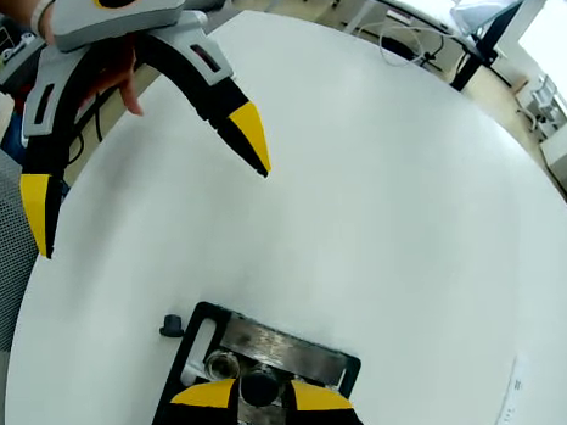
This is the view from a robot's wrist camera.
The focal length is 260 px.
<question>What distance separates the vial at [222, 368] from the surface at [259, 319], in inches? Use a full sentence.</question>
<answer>From the vial at [222, 368] to the surface at [259, 319] it is 2.8 inches.</answer>
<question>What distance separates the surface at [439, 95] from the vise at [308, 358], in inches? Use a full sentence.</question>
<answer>From the surface at [439, 95] to the vise at [308, 358] it is 18.6 inches.</answer>
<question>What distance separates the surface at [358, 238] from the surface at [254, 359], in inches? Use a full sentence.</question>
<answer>From the surface at [358, 238] to the surface at [254, 359] it is 5.6 inches.</answer>
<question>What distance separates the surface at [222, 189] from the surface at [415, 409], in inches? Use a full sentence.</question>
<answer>From the surface at [222, 189] to the surface at [415, 409] it is 10.8 inches.</answer>
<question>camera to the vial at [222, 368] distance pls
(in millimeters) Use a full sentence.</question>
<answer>From the lens, the vial at [222, 368] is about 113 millimeters away.</answer>
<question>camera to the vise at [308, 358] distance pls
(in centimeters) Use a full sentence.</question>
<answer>The vise at [308, 358] sits 12.7 centimeters from the camera.</answer>
